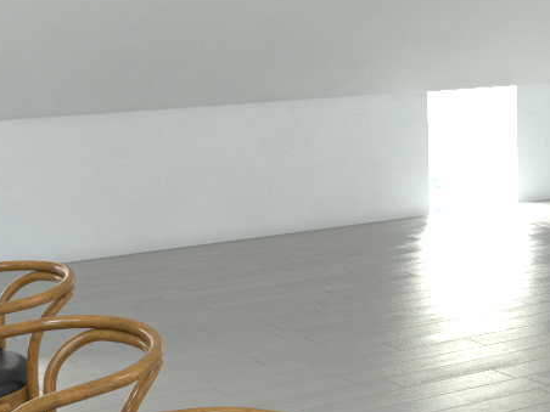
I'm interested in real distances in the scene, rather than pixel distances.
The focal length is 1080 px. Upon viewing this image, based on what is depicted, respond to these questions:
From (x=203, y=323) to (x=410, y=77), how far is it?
311 centimetres

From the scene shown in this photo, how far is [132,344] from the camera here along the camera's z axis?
2497 millimetres

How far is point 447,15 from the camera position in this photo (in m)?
7.02

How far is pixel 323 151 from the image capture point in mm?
7526

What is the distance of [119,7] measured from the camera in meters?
5.69

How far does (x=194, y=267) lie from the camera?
642cm

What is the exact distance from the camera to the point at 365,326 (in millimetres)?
5149

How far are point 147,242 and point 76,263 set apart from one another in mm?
523

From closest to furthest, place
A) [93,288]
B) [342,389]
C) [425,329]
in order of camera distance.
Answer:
[342,389] → [425,329] → [93,288]

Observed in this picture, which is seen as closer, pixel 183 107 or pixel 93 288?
pixel 93 288

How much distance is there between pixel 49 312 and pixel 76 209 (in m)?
3.79

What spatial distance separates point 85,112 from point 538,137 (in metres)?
3.75

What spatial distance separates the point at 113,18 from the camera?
18.9ft

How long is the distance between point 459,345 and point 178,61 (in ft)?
8.30

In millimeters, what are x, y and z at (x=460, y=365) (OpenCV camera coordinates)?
(746, 642, 4567)

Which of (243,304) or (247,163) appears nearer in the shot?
(243,304)

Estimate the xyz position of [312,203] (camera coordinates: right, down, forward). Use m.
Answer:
(0.25, -0.02, 7.53)

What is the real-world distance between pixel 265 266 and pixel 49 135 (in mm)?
1529

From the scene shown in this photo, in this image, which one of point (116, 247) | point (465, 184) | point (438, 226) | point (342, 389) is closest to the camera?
point (342, 389)

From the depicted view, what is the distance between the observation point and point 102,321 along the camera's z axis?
8.37 ft

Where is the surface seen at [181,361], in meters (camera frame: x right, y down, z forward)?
(-0.40, 0.66, 4.63)

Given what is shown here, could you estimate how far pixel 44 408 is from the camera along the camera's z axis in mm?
2074

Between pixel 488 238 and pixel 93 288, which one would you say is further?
pixel 488 238
